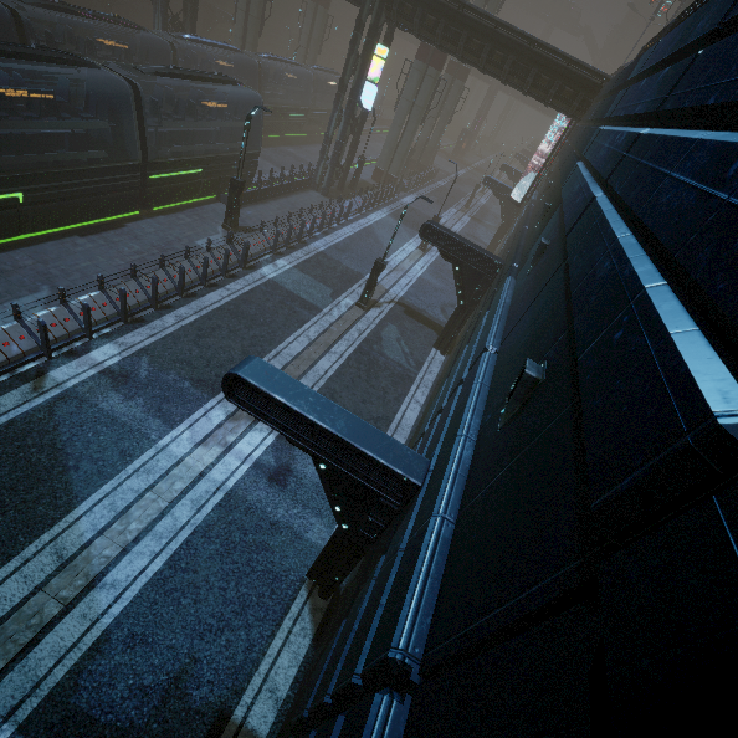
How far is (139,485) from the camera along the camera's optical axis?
9444mm

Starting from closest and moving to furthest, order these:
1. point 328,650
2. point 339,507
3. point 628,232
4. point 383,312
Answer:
1. point 628,232
2. point 328,650
3. point 339,507
4. point 383,312

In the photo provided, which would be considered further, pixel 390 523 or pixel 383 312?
pixel 383 312

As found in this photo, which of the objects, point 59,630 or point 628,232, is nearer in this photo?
point 628,232

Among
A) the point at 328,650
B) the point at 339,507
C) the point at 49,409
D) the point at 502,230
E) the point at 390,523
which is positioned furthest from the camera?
the point at 502,230

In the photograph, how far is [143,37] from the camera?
23.2 metres

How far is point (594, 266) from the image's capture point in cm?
405

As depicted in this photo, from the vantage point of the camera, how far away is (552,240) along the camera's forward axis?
29.8ft

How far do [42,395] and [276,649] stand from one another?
27.4 feet

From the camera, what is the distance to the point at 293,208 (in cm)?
2461

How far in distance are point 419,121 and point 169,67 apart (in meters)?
20.8

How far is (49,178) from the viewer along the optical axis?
13.7 metres

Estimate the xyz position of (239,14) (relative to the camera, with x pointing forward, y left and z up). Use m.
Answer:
(33.25, 10.58, 29.04)

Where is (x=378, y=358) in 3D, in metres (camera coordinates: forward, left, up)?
(16.53, -0.41, 0.42)

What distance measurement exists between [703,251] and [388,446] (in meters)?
4.83

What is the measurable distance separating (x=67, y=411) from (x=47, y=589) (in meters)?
4.30

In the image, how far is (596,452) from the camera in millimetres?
2101

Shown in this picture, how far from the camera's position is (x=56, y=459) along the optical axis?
920cm

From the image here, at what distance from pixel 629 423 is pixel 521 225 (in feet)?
64.3

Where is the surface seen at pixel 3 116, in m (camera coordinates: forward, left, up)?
(12.17, 10.85, 7.50)

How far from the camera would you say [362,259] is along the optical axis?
23.0 meters

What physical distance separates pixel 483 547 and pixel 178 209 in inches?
827

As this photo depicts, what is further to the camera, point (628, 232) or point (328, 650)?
point (328, 650)
